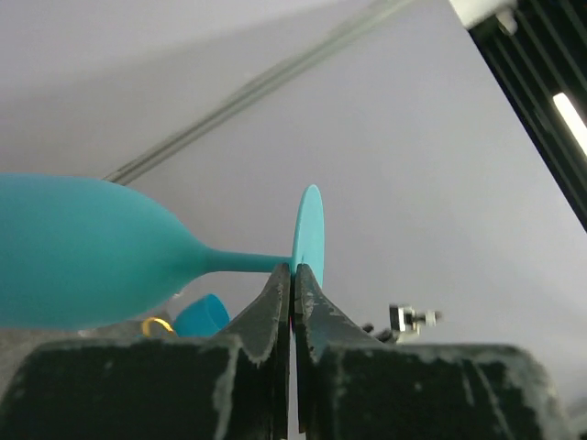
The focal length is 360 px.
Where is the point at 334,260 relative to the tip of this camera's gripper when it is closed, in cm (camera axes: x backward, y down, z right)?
(-70.2, 7.9, 8.6)

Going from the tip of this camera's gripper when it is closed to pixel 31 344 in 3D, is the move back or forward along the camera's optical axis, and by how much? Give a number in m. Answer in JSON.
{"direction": "forward", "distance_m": 0.328}

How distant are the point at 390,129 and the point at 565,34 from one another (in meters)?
2.54

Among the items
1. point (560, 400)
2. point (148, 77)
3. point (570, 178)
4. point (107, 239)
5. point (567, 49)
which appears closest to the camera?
point (107, 239)

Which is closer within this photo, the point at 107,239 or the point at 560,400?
the point at 107,239

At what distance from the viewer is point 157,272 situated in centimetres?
16.3

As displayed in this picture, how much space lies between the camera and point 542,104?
2.63 meters

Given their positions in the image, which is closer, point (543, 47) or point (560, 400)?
point (560, 400)

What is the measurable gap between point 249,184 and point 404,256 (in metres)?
0.41

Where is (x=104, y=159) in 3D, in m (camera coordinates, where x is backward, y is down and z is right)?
(-0.754, -0.126, -0.414)

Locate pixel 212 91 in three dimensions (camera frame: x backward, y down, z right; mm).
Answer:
(-750, -269, -183)

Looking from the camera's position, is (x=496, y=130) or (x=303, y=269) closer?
(x=303, y=269)

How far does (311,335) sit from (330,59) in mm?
869

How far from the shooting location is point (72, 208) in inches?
6.40

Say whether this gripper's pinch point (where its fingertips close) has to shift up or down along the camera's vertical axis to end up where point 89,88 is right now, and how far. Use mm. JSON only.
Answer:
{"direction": "up", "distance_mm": 204}

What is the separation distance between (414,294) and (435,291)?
1.93 inches

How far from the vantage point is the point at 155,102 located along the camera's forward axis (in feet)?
2.13

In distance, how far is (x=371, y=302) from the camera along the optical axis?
84.6 cm

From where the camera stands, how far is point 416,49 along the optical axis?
2.706 feet

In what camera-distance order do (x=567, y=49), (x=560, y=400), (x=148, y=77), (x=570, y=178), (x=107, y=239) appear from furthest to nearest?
(x=570, y=178) → (x=567, y=49) → (x=560, y=400) → (x=148, y=77) → (x=107, y=239)

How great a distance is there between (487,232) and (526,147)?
0.21 metres

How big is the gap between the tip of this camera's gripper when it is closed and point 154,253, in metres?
0.07

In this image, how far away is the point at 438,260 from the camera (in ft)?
2.73

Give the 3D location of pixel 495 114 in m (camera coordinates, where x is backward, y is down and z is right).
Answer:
(-0.816, -0.242, 0.452)

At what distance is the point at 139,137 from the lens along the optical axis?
759mm

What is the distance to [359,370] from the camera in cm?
3.2

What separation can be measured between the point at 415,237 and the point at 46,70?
0.74 m
